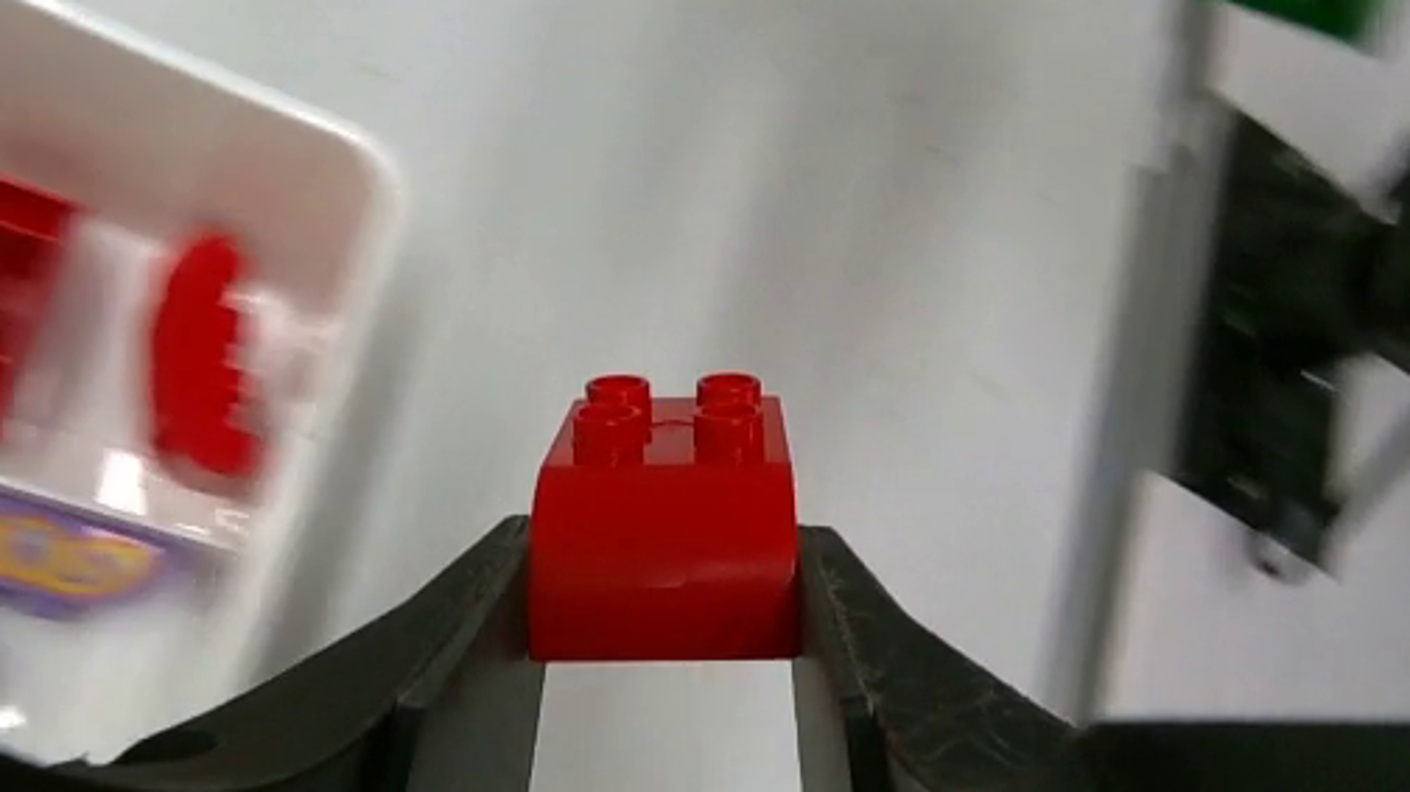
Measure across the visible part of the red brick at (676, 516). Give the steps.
Physical size ≈ 3.2 cm
Edge pixels: (534, 519), (797, 515)
Size in the image = sqrt((797 - 534)^2 + (519 - 515)^2) = 263 px
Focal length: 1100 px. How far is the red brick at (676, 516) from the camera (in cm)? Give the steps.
Depth = focal length * physical size / size in the image = 1100 * 3.2 / 263 = 13.4 cm
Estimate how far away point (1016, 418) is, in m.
0.445
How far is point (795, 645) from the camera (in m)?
0.129
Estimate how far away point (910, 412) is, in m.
0.418
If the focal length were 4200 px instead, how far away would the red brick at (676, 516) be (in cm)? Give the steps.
Depth = focal length * physical size / size in the image = 4200 * 3.2 / 263 = 51.1 cm
